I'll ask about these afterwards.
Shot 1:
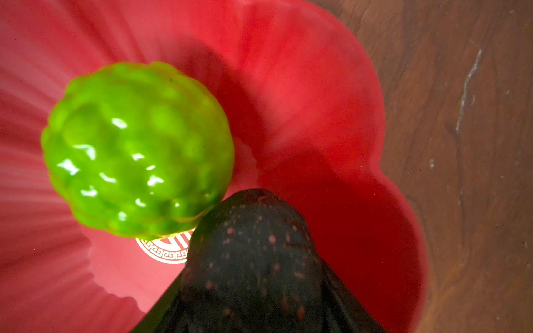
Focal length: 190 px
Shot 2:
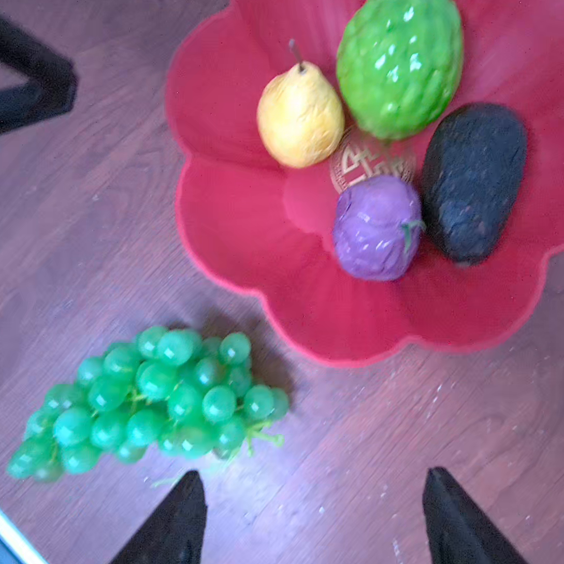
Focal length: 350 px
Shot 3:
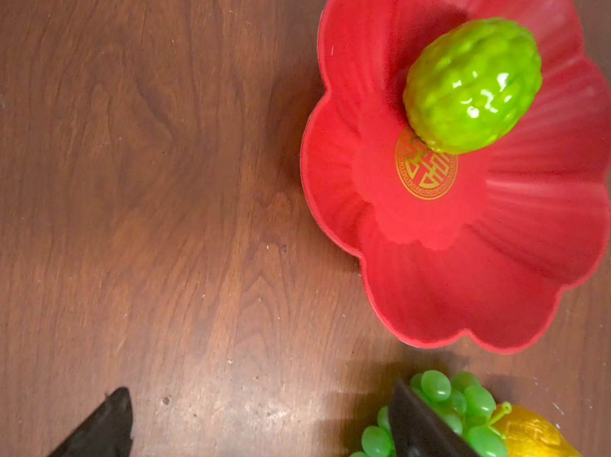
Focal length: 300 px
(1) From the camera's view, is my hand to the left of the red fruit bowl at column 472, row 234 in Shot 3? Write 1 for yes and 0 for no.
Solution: 1
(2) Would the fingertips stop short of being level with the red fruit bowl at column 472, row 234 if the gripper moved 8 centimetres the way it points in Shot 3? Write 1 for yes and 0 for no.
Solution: 1
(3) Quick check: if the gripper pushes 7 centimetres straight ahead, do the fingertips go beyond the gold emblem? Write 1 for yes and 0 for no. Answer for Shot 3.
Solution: 0
